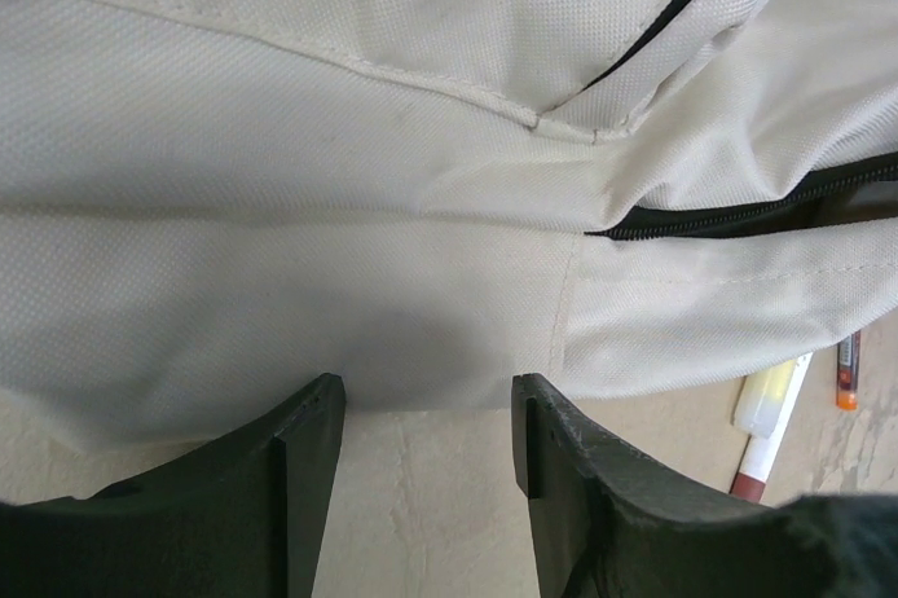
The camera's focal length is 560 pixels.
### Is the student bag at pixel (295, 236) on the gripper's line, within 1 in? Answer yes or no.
no

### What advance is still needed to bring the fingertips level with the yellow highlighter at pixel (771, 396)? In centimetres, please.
6.1 cm

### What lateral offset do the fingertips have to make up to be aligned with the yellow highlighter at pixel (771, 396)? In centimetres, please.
15.7 cm to the right

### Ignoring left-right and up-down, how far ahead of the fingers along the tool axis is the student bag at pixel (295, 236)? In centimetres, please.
1.6 cm

